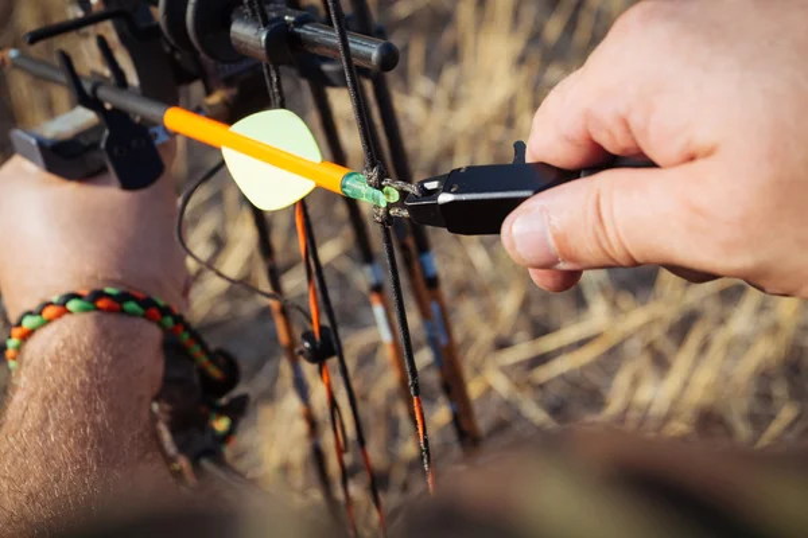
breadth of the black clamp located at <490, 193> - 22 mm
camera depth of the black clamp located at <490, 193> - 403 mm
